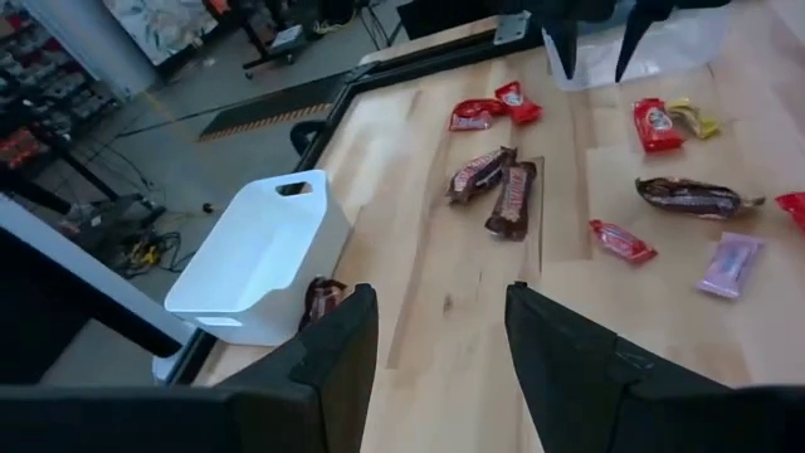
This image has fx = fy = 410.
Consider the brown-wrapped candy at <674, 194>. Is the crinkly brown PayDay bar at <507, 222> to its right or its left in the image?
Left

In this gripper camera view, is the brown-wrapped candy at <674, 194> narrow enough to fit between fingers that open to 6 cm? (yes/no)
Yes

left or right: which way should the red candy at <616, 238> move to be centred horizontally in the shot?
Left

